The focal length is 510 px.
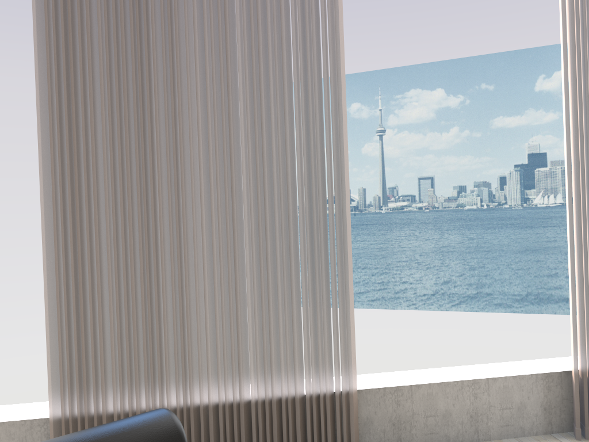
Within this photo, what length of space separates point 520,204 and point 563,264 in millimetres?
3947

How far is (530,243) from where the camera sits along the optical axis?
2832cm

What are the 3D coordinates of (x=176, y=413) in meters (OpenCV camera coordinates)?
(-0.43, 0.70, 1.86)

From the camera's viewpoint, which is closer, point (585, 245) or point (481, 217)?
point (585, 245)

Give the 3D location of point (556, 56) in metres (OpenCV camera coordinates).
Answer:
(14.21, -8.90, 27.66)

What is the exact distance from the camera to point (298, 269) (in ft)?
6.43

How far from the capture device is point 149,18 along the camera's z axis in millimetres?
1854

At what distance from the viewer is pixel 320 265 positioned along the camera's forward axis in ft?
6.46

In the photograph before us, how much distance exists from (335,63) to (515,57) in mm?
30311

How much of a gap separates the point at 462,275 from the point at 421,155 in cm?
745

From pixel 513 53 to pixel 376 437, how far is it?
30706 mm

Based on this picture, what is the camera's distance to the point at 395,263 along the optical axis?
102 ft

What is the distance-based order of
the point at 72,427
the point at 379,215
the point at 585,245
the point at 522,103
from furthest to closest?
the point at 379,215 → the point at 522,103 → the point at 585,245 → the point at 72,427

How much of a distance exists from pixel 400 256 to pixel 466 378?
1160 inches

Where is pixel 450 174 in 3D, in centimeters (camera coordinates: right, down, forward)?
(913, -271, 2981)

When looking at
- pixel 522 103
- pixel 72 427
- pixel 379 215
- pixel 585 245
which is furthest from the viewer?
pixel 379 215

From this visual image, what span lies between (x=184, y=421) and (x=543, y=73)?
30871mm

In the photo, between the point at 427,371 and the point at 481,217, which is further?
the point at 481,217

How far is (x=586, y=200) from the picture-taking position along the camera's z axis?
2.14 meters

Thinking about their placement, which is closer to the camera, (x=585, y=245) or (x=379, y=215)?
(x=585, y=245)

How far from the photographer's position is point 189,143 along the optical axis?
186cm

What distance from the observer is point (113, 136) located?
5.99 ft

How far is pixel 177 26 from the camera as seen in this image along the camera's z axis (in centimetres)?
185
